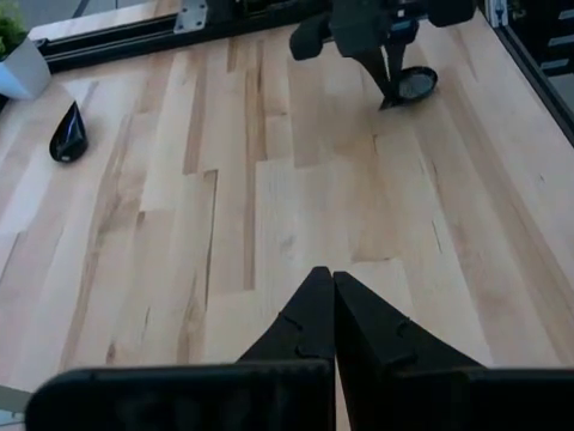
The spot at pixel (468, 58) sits 47cm from the camera.
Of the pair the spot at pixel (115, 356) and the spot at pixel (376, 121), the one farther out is the spot at pixel (376, 121).
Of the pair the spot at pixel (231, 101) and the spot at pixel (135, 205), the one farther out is the spot at pixel (231, 101).
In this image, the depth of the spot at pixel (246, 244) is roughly 37cm.
